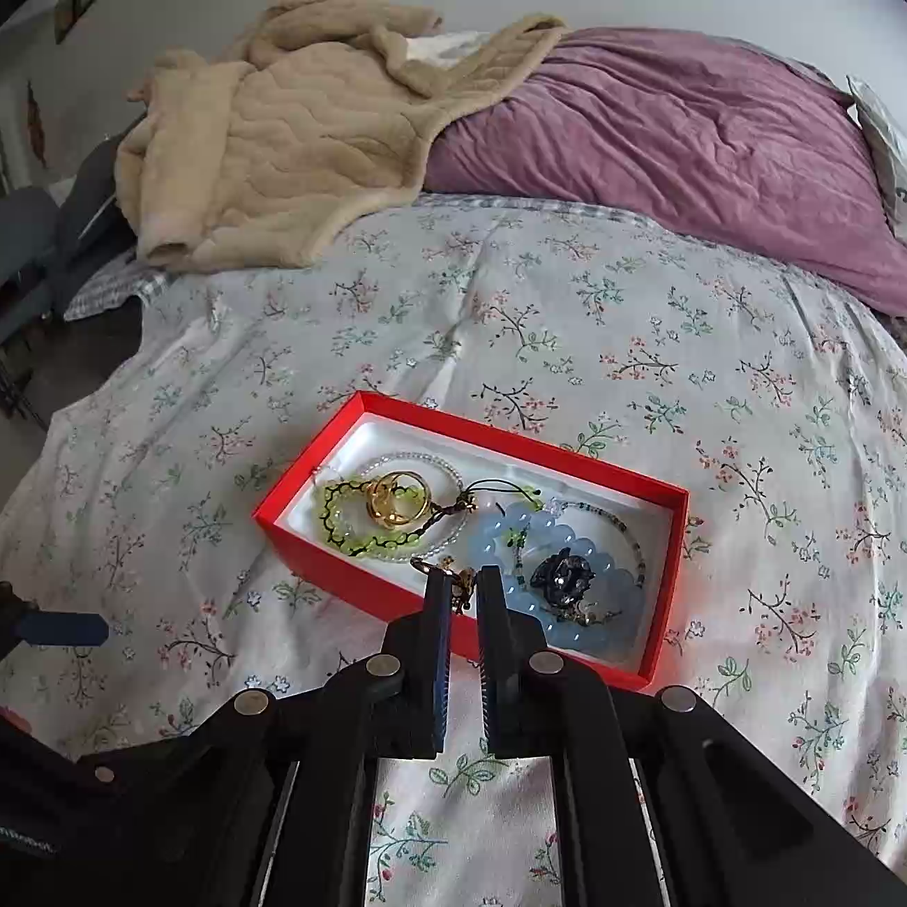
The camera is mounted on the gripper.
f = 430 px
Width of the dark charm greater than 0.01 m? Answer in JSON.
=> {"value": true}
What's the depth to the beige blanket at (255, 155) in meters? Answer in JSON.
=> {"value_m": 0.506}
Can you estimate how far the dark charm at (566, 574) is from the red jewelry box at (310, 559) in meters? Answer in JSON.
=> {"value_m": 0.113}
